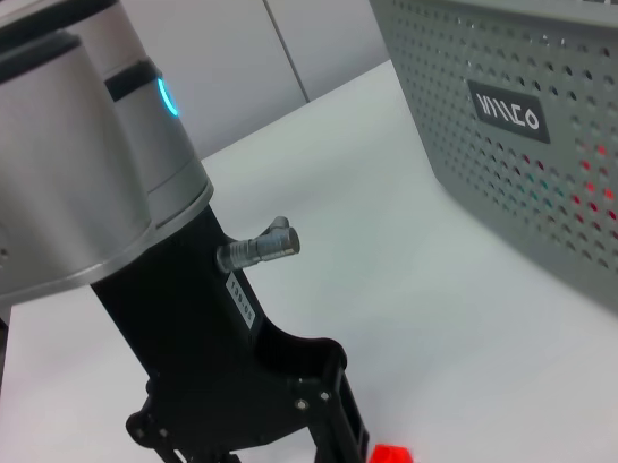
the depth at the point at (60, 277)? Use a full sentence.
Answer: The point at (60, 277) has a depth from the camera of 7.0 inches.
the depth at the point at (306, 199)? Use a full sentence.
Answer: The point at (306, 199) has a depth from the camera of 20.9 inches.
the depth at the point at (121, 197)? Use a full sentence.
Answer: The point at (121, 197) has a depth from the camera of 7.1 inches.
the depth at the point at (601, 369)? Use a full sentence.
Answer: The point at (601, 369) has a depth from the camera of 11.8 inches.
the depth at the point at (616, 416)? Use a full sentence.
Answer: The point at (616, 416) has a depth from the camera of 11.0 inches.
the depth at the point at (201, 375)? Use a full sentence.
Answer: The point at (201, 375) has a depth from the camera of 9.2 inches.
